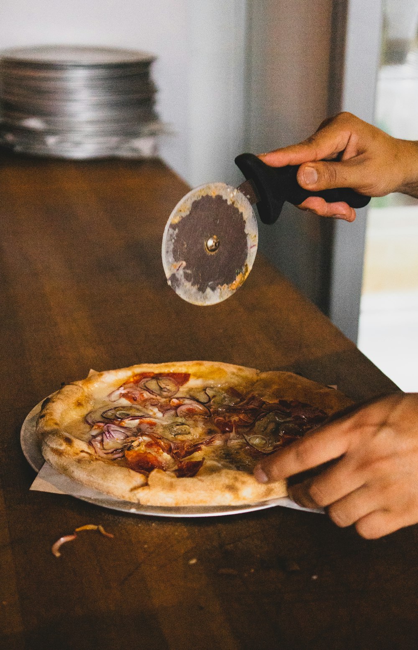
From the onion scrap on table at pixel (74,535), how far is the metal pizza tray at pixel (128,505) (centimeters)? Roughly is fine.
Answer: Around 5 centimeters
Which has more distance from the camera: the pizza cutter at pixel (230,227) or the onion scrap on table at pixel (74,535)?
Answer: The pizza cutter
